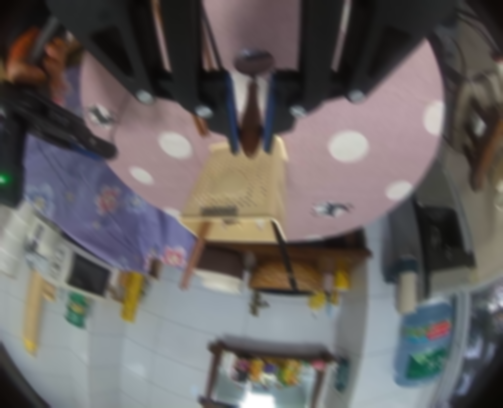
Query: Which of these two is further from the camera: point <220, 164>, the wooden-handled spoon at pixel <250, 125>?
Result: point <220, 164>
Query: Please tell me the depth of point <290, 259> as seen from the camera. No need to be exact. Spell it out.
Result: eighty-five centimetres
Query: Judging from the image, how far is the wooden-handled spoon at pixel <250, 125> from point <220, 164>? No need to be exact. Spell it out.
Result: nineteen centimetres
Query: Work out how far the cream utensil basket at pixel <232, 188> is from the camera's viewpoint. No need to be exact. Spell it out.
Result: twenty-six centimetres
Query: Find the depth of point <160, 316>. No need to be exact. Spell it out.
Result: one hundred eight centimetres
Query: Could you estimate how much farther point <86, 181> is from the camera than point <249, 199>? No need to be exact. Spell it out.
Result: thirty-six centimetres
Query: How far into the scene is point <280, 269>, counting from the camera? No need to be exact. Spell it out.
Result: eighty-two centimetres
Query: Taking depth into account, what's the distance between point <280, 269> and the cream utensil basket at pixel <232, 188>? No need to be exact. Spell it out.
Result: sixty-seven centimetres
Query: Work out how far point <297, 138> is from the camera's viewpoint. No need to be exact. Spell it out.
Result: thirty centimetres
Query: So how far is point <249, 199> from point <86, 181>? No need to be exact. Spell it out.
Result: eighty centimetres
